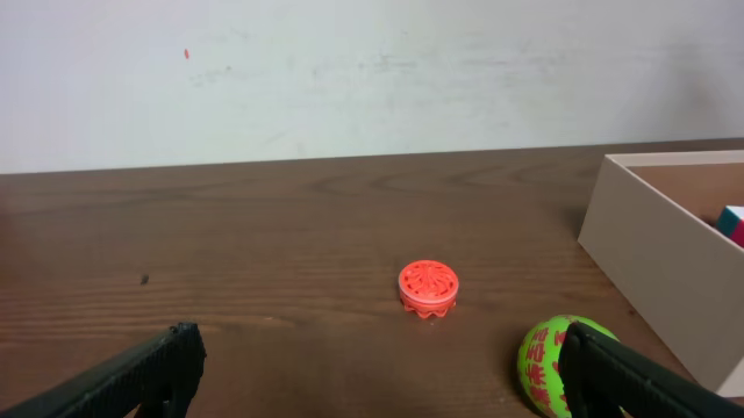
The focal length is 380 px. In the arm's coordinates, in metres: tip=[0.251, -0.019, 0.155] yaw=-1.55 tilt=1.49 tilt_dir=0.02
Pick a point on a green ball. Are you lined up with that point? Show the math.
Green ball: at (541, 381)
Spot straight below the gripper: below the image
Offset right in the image: about 0.100 m
Offset up in the image: about 0.078 m
Image right, in the arm's axes = (cos(yaw), sin(yaw)) = (cos(-1.55), sin(-1.55)) = (0.021, -1.000)
Image up, in the arm's axes = (-sin(yaw), cos(yaw)) = (1.000, 0.021)
Move = offset right * image right + offset up * image up = 0.100 * (0.021, -1.000) + 0.078 * (1.000, 0.021) = (0.080, -0.098) m
Target = tip + move = (0.251, -0.019) + (0.080, -0.098) = (0.331, -0.117) m
Distance to move = sqrt(0.080^2 + (-0.098)^2) = 0.127 m
Lined up (within 0.02 m)? 0.127 >= 0.02, so no
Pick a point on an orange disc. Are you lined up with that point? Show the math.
Orange disc: at (427, 279)
Spot straight below the gripper: below the image
Offset right in the image: about 0.044 m
Offset up in the image: about 0.191 m
Image right, in the arm's axes = (cos(yaw), sin(yaw)) = (cos(-1.55), sin(-1.55)) = (0.021, -1.000)
Image up, in the arm's axes = (-sin(yaw), cos(yaw)) = (1.000, 0.021)
Move = offset right * image right + offset up * image up = 0.044 * (0.021, -1.000) + 0.191 * (1.000, 0.021) = (0.192, -0.040) m
Target = tip + move = (0.251, -0.019) + (0.192, -0.040) = (0.443, -0.059) m
Distance to move = sqrt(0.192^2 + (-0.040)^2) = 0.196 m
Lined up (within 0.02 m)? 0.196 >= 0.02, so no
